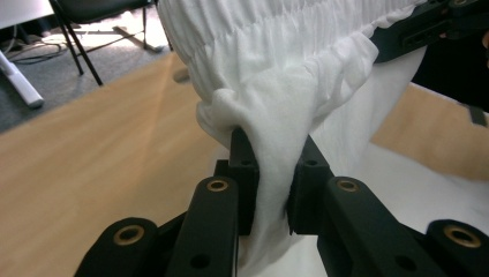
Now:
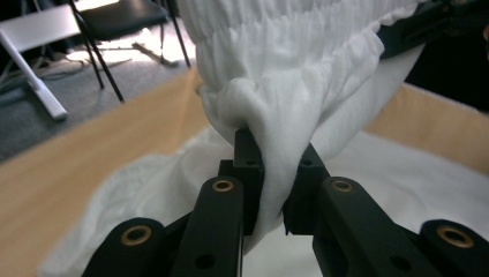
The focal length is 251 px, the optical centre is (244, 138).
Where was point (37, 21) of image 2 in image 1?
[6, 1]
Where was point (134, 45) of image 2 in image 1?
[115, 28]
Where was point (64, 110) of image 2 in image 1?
[39, 96]
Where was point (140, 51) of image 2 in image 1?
[121, 35]
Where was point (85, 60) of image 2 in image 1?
[62, 43]
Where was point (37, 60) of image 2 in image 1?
[9, 43]
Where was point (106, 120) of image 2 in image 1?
[77, 108]
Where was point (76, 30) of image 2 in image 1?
[50, 11]
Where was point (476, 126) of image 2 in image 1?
[451, 116]
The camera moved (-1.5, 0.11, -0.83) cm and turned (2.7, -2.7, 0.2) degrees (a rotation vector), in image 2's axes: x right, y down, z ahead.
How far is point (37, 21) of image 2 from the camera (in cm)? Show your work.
In image 1: (6, 1)
Lens distortion: small
Corrected for the turn = (6, 1) rotated by (-2.7, 2.7, -0.2) degrees = (32, 22)
Shift in x = 32 - 37 = -5 px, too small to triangulate
Estimated depth ~ 140.7 cm
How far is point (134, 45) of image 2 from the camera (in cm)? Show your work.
In image 1: (115, 28)
Lens distortion: small
Corrected for the turn = (115, 28) rotated by (-2.7, 2.7, -0.2) degrees = (132, 44)
Shift in x = 132 - 134 = -2 px, too small to triangulate
Estimated depth ~ 194.7 cm
